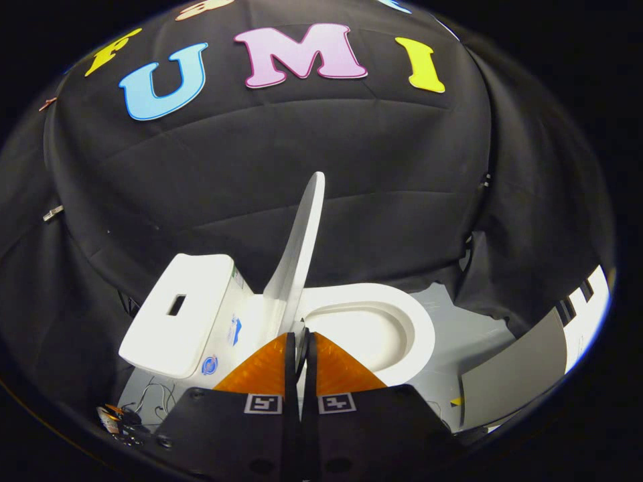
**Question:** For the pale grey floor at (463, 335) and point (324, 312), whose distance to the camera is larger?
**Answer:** The pale grey floor at (463, 335).

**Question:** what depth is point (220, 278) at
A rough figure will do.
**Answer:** Roughly 0.48 m.

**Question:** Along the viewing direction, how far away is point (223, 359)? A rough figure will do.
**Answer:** Roughly 0.35 m.

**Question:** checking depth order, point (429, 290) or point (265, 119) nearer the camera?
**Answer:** Point (265, 119).

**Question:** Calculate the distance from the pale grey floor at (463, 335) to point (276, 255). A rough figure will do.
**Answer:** Roughly 1.14 m.

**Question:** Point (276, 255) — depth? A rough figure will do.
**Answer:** Roughly 0.85 m.

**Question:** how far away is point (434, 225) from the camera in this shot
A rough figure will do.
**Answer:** Roughly 0.90 m.

